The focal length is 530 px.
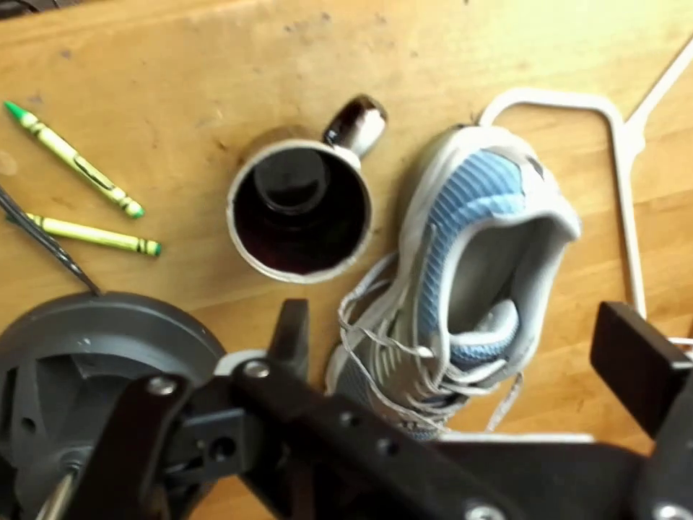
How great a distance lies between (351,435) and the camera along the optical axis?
0.087m

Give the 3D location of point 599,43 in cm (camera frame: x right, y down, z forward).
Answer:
(16.4, -14.1, 34.4)

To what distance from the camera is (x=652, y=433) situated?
129 millimetres

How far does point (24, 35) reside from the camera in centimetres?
29.1

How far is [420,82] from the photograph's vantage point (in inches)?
13.17

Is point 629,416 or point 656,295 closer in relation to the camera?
point 656,295

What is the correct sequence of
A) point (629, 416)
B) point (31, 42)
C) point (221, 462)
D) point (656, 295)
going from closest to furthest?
point (221, 462), point (31, 42), point (656, 295), point (629, 416)

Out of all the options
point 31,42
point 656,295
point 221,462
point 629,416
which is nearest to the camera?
point 221,462

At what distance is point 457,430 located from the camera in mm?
459

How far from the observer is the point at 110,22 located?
29.5 centimetres

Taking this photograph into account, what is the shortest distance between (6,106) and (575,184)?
36.7 cm

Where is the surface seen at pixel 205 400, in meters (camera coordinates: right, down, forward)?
(-0.030, 0.030, 0.112)

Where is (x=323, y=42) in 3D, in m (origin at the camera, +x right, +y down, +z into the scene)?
(-0.014, -0.129, 0.316)

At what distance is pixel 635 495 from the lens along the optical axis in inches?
2.86

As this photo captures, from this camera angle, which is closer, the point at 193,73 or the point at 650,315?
the point at 193,73

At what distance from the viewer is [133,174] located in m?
0.327

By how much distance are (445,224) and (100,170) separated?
0.209 m

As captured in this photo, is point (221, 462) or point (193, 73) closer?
point (221, 462)

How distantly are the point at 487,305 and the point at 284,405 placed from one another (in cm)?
25.6

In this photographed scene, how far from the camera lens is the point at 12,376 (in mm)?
304

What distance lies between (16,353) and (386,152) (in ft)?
0.831

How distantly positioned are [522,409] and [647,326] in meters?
0.352

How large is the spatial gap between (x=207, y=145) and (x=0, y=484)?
249mm
